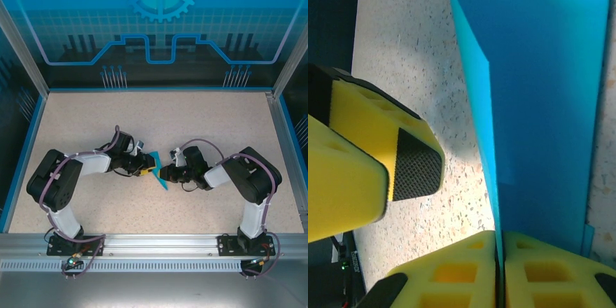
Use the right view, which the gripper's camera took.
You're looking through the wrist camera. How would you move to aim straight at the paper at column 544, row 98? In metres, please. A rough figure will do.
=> right by 0.01 / up by 0.04
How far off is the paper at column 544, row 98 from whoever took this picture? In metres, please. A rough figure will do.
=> 0.09
